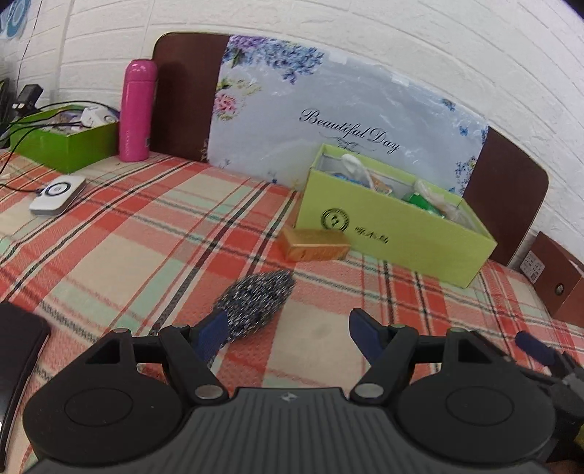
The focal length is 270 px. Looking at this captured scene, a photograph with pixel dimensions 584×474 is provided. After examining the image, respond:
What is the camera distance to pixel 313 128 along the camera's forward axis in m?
0.430

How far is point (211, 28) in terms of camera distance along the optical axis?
0.371 m

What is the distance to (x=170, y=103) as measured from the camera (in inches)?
17.39

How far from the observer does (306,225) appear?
35.1 centimetres

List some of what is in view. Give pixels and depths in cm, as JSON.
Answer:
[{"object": "small amber box", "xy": [314, 244], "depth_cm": 30.2}, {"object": "steel-wool scrubber", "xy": [257, 305], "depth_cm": 20.2}, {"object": "open green box", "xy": [394, 233], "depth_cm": 32.8}, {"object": "plaid cloth", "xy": [146, 233], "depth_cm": 27.9}]

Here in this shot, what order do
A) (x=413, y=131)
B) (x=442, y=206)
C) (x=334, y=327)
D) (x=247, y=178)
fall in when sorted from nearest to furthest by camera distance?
1. (x=334, y=327)
2. (x=442, y=206)
3. (x=413, y=131)
4. (x=247, y=178)

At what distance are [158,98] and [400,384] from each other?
58.2 cm

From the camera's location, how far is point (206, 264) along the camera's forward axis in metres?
0.270

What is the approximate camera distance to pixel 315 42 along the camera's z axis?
36.9cm

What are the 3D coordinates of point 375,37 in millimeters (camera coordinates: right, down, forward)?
(150, -359, 343)

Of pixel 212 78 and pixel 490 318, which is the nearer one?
pixel 490 318

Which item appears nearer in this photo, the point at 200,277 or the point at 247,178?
the point at 200,277

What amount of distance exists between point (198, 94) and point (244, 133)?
0.119 m

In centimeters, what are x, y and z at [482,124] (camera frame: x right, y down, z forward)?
(35.2, -22.0, 35.9)

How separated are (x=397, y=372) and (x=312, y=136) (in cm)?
43.3

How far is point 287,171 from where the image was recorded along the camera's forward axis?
482 mm

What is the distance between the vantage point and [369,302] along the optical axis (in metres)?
0.281

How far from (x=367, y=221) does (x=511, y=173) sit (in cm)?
36.5
